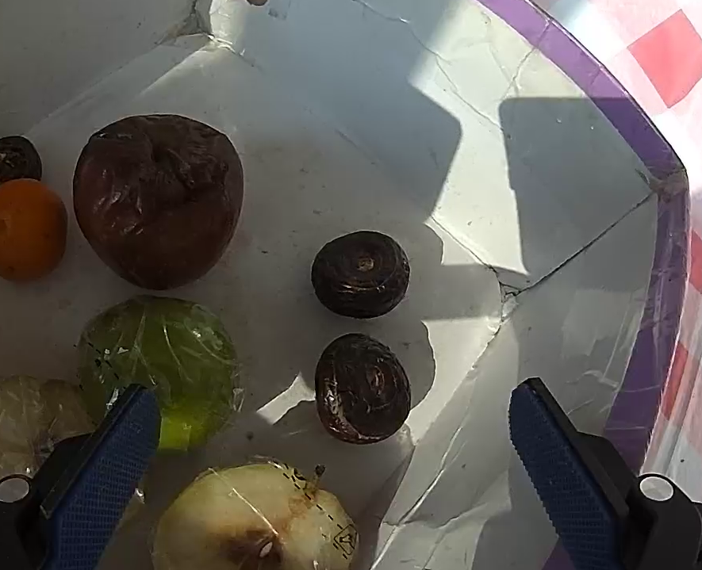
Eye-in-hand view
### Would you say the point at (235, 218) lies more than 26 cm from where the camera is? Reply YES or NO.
NO.

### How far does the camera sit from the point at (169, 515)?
13.4 cm.

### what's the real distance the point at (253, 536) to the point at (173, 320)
7.4 cm.

